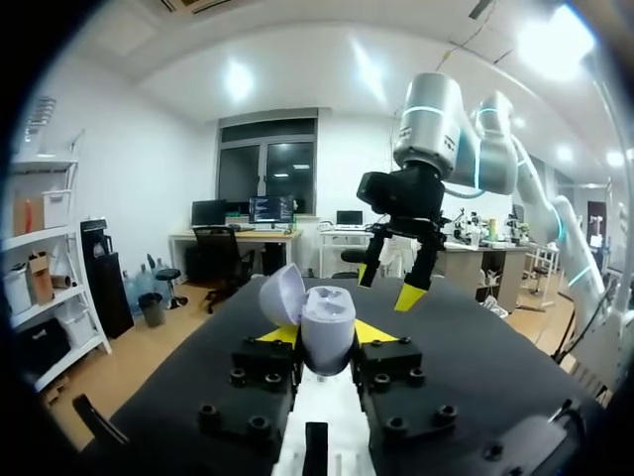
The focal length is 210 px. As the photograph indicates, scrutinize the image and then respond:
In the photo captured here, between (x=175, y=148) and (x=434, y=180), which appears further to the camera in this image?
(x=175, y=148)

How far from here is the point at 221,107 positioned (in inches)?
87.16

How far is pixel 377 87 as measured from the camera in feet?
6.470

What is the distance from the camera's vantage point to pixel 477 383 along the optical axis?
0.186 m

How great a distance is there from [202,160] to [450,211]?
3.813m

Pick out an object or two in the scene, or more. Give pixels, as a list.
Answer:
- lid [282,294]

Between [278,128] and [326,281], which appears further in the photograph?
[278,128]

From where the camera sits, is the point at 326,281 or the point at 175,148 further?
the point at 175,148

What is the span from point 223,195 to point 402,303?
3376 millimetres

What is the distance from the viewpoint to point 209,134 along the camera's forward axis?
2.663m

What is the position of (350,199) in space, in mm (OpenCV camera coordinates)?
(325, -585, 2815)

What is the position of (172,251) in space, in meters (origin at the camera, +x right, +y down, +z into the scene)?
(-2.014, 0.117, 2.195)

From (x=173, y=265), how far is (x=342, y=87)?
3111mm

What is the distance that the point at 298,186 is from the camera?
2945mm

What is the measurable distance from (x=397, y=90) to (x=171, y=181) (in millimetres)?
3112

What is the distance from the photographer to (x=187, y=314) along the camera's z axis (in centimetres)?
163.8

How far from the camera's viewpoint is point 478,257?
1346mm

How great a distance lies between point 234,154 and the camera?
290.2cm
